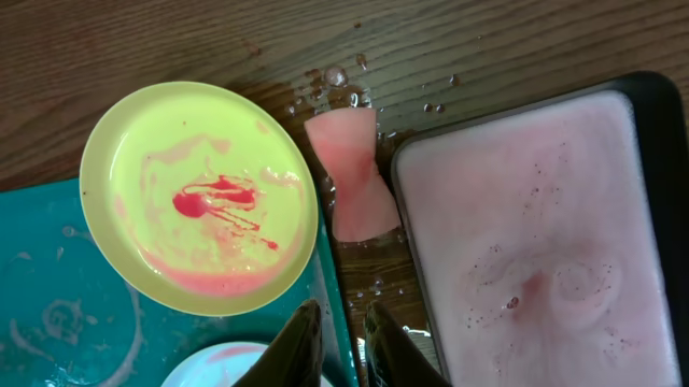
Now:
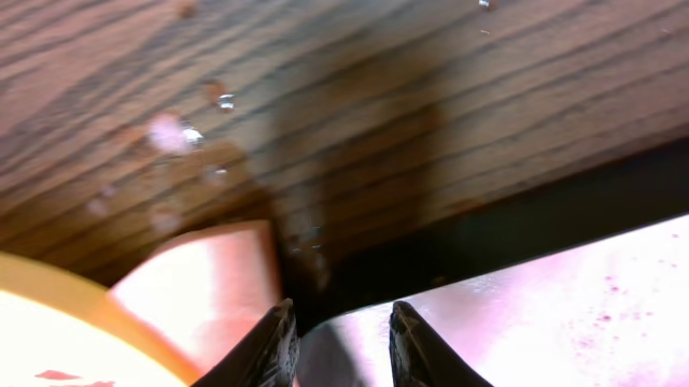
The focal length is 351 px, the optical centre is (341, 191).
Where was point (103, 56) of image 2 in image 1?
[316, 39]
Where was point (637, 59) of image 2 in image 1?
[543, 63]
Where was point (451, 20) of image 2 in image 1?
[466, 40]
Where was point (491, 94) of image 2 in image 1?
[481, 72]
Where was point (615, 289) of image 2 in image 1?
[542, 174]
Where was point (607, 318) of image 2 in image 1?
[539, 192]
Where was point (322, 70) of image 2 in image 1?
[409, 54]
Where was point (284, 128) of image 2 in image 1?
[388, 78]
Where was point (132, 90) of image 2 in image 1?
[324, 55]
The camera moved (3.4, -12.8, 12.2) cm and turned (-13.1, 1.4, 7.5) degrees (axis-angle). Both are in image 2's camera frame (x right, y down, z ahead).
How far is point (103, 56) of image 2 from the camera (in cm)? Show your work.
Same point in image 1: (316, 39)
Lens distortion: small
Without the rotation = (316, 39) rotated by (13.1, -1.4, -7.5) degrees = (275, -63)
Disparity in x = 275 − 103 = 172 px
Pixels from centre = 275 − 341 = -66 px
Depth = (focal length × move right − pixels from centre × move ahead) ÷ disparity = (351 × 3.4 − (-66) × 12.2) ÷ 172 = (1193.4 − (-805.2)) ÷ 172 = 1998.6 ÷ 172 = 11.6 cm
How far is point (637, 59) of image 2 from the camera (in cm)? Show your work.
Same point in image 1: (543, 63)
Lens distortion: small
Without the rotation = (543, 63) rotated by (13.1, -1.4, -7.5) degrees = (531, -65)
Disparity in y = -65 − 59 = -124 px
Pixels from centre = -65 − 191 = -256 px
Depth = (focal length × move down − pixels from centre × move ahead) ÷ disparity = (351 × (-12.8) − (-256) × 12.2) ÷ (-124) = (-4492.8 − (-3123.2)) ÷ (-124) = -1369.6 ÷ (-124) = 11.0 cm
